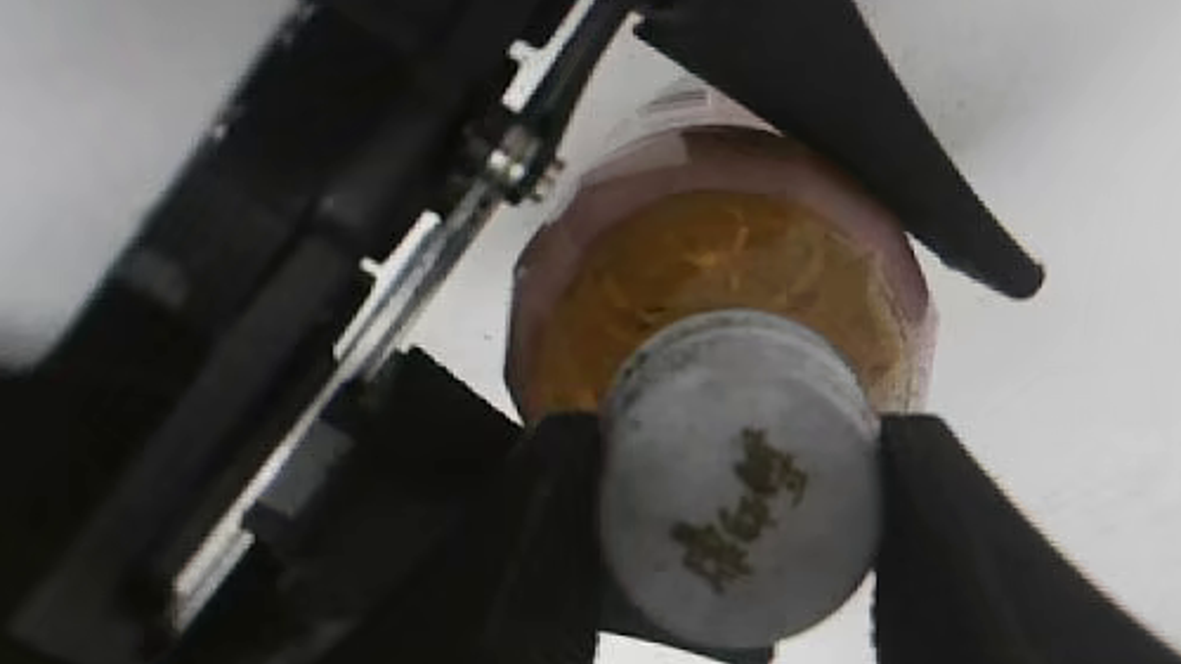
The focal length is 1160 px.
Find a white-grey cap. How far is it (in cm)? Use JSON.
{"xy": [740, 471], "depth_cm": 10.7}
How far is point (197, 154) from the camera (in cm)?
11.3
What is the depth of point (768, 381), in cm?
10.7
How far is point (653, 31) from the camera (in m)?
0.149
